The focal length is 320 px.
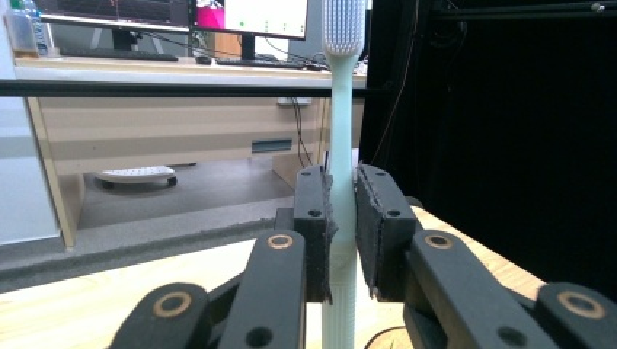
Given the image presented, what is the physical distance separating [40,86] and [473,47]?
1490 millimetres

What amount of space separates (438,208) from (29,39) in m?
1.766

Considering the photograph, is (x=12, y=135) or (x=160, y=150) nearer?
(x=12, y=135)

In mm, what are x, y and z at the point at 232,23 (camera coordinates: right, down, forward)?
(-403, -794, 1655)

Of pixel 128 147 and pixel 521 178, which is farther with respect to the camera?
pixel 128 147

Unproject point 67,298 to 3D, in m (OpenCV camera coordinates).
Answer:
(-0.252, 0.130, 0.328)

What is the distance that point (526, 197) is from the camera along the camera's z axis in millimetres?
1137

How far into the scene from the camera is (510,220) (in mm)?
1195

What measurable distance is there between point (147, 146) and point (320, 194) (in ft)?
4.806

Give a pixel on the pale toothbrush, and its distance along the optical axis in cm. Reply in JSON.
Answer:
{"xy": [339, 146], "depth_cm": 10.3}

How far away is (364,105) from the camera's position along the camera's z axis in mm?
1503

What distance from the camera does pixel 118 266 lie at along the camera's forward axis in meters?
1.340

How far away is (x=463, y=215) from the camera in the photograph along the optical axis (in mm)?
1387

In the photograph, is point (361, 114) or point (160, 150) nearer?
point (160, 150)

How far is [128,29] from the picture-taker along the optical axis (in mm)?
1521

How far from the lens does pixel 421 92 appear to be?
1.463m

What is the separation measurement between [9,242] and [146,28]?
1.100 m

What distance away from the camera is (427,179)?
5.177ft
